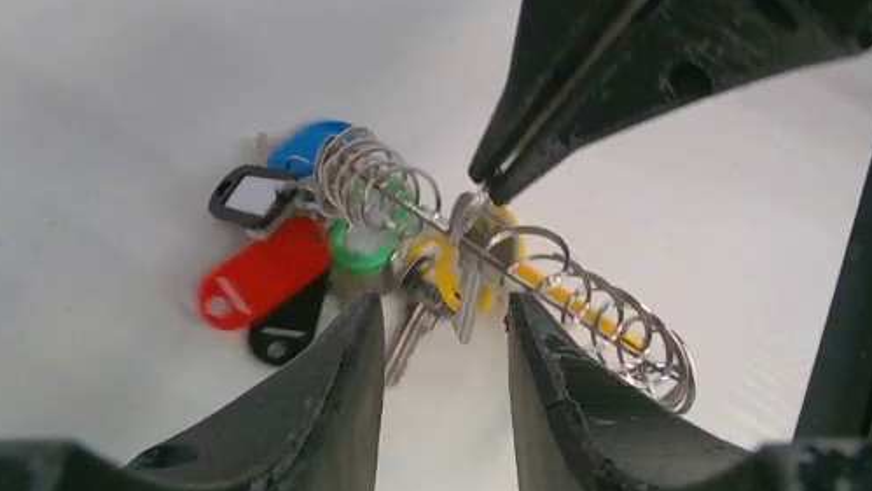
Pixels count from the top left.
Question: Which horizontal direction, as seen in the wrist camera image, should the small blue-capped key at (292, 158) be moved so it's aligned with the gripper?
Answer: Right.

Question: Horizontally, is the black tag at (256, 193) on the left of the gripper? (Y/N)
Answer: Y.

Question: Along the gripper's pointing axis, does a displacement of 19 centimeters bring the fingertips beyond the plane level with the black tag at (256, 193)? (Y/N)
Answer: Y.

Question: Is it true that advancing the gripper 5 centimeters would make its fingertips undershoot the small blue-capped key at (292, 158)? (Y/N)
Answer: Y.

